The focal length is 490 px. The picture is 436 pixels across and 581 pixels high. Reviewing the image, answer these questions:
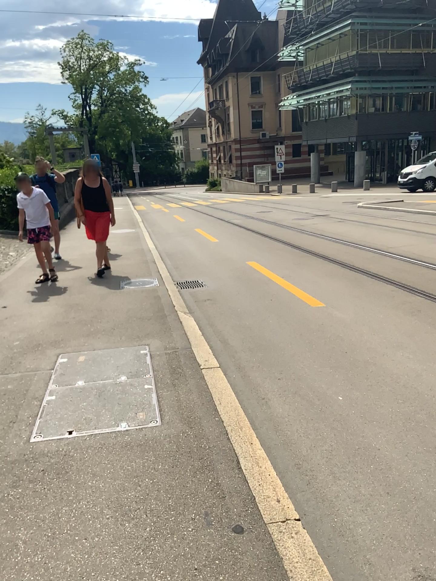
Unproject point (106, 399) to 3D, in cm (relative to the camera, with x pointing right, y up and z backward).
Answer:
(-72, -75, -318)

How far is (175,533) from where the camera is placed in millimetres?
1966

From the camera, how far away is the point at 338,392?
331 centimetres

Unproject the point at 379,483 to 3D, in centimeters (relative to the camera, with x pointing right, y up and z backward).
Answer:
(77, -95, -233)

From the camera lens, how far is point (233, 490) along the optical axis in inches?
88.0

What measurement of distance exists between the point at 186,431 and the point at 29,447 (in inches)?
33.5

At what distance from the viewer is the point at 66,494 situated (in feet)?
7.32

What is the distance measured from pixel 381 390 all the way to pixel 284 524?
1580 mm

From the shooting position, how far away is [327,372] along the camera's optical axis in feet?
12.0

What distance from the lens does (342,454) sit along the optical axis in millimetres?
2590

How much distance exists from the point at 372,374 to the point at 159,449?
1.77 metres

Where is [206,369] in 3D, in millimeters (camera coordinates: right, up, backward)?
(-76, -630, -3580)

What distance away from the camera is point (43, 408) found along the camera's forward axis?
10.1 feet

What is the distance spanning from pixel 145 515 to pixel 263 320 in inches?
118

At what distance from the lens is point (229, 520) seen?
2.04 meters

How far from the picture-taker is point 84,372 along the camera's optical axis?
11.9ft

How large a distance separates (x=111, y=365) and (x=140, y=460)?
53.4 inches

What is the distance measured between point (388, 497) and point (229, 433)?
2.84 feet
